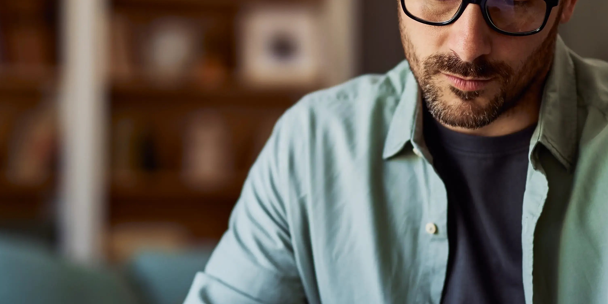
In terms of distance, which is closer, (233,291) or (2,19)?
(233,291)

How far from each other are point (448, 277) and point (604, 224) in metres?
0.19

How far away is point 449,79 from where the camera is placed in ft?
4.25

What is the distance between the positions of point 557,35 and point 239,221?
435 millimetres

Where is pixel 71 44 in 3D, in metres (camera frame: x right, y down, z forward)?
(-0.94, -0.43, 4.99)

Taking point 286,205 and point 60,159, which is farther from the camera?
point 60,159

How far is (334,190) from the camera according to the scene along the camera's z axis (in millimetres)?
1440

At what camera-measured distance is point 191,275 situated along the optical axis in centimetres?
363

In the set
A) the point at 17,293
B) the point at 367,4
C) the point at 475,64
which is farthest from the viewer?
the point at 367,4

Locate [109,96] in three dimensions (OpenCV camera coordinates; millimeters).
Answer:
(-851, -243, 5408)

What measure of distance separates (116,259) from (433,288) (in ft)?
12.4

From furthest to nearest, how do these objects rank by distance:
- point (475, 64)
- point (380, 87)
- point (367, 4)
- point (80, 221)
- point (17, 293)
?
point (367, 4) → point (80, 221) → point (17, 293) → point (380, 87) → point (475, 64)

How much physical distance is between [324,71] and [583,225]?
159 inches

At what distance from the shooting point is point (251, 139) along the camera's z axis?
5455mm

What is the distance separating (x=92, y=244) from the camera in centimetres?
492

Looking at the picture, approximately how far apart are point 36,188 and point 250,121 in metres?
1.02

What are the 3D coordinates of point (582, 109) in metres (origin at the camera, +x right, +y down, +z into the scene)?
(0.31, -0.05, 1.40)

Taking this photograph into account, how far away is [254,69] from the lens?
5.32 meters

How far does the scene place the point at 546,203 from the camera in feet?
4.36

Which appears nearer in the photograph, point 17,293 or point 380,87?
point 380,87

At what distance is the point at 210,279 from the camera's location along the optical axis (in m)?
1.45

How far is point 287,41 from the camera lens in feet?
17.6

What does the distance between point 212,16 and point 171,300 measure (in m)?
2.22
